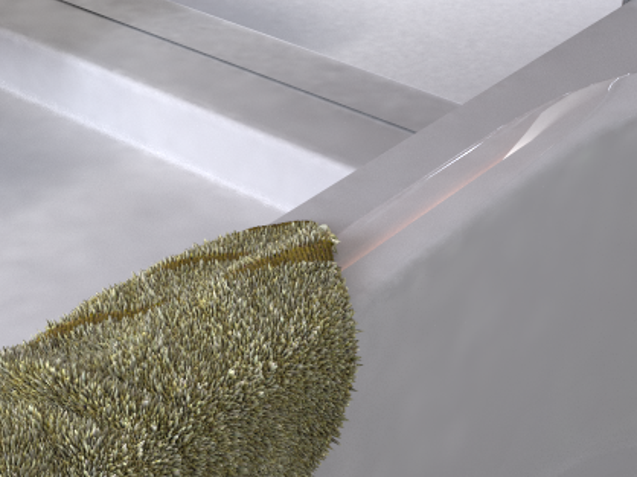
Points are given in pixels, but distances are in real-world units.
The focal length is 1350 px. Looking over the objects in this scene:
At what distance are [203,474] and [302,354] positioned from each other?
146 mm

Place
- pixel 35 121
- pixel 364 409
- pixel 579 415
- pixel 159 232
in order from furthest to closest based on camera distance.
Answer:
pixel 35 121
pixel 159 232
pixel 579 415
pixel 364 409

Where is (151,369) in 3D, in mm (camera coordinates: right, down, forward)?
(-133, 104, 1072)

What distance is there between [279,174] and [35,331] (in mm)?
509

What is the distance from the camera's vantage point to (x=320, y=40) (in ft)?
7.51

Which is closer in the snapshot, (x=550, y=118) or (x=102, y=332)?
(x=102, y=332)

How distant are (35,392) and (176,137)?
1.36 metres

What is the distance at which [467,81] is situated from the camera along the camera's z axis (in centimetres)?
213

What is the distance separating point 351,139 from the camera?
2227 millimetres

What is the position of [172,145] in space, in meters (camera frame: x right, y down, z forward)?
(-0.26, -0.16, 2.39)

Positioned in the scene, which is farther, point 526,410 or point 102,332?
point 526,410

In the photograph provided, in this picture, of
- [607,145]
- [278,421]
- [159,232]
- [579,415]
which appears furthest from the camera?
[159,232]

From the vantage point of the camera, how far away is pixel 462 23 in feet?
6.86

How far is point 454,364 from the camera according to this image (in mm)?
1390

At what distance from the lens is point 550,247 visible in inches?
58.6

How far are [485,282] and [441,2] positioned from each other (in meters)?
0.82

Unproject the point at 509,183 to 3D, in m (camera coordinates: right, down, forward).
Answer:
(0.20, -0.06, 1.39)

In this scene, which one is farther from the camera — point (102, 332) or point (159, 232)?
point (159, 232)

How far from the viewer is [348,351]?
115cm

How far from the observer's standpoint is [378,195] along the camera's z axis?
1431 mm

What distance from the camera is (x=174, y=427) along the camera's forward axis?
3.35 ft

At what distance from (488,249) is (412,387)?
16cm

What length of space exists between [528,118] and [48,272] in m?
0.90
